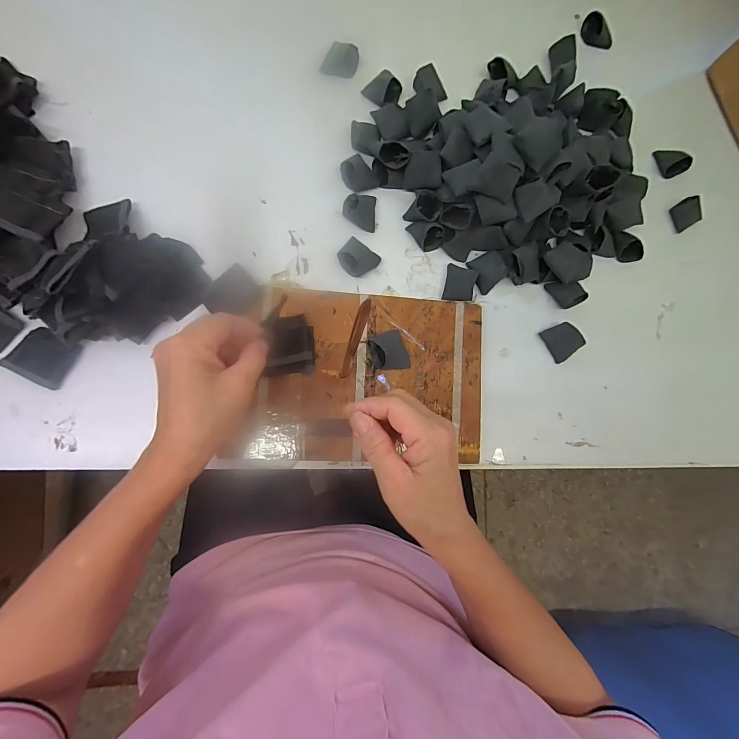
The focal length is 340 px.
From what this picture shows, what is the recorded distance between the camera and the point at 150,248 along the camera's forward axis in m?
0.328

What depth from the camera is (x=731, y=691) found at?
0.789 metres

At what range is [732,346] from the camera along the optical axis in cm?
43.4

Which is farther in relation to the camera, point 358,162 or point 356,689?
point 358,162

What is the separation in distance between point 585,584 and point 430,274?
1.318m

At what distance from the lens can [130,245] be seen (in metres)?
0.322

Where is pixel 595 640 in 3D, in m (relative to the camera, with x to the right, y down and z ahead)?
(0.644, 0.772, 0.965)

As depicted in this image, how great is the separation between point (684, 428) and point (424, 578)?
369 mm

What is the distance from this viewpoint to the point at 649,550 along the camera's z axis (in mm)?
1200

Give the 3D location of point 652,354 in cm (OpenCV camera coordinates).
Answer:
(35.1, -1.9, 42.0)

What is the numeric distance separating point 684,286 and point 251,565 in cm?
61.0

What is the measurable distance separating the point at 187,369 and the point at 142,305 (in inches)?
6.13

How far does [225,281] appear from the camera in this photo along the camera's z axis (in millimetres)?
355

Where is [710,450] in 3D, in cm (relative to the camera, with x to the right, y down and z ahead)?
(41.6, 9.8, 41.4)

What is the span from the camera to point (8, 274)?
0.995 feet

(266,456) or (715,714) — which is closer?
(266,456)

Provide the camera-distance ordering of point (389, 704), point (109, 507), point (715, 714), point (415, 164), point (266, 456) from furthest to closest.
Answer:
point (715, 714) > point (415, 164) > point (266, 456) > point (109, 507) > point (389, 704)

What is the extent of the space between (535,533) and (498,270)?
1.103 metres

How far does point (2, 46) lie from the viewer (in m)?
0.353

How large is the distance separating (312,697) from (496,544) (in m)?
1.108

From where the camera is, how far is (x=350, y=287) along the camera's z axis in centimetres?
37.7

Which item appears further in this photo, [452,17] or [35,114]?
[452,17]

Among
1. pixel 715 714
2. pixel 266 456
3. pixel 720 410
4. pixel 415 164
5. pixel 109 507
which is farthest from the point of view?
pixel 715 714
